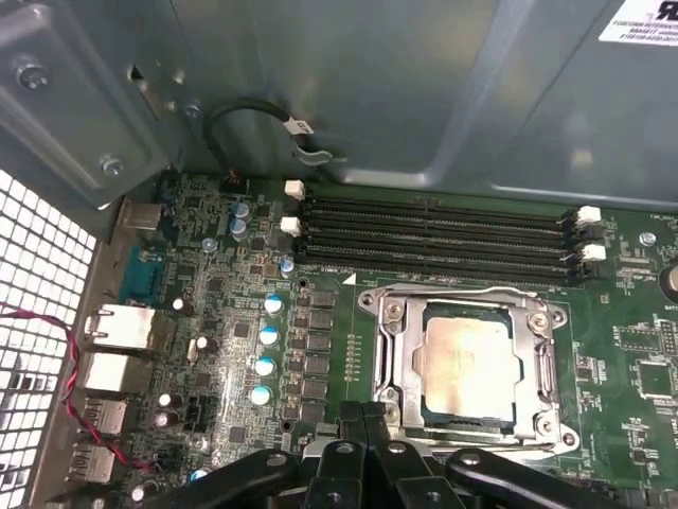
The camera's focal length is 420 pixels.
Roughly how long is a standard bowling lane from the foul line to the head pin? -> It is about 60 feet, or a little over 18 metres, long.
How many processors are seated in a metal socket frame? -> Just one
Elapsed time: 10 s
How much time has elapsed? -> The elapsed time is 10 seconds.
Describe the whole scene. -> The photo looks into an open metal computer case with a circuit board full of electronic parts mounted inside. A processor sits in a metal socket frame near a row of dark memory slots, and a perforated metal panel is on the left. A black gripper reaches in from the bottom edge.
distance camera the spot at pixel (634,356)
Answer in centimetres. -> 20.0 cm
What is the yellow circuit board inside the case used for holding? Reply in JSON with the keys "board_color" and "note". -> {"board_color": "green", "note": "The circuit board is green, not yellow; it holds electronic components such as chips and connectors."}
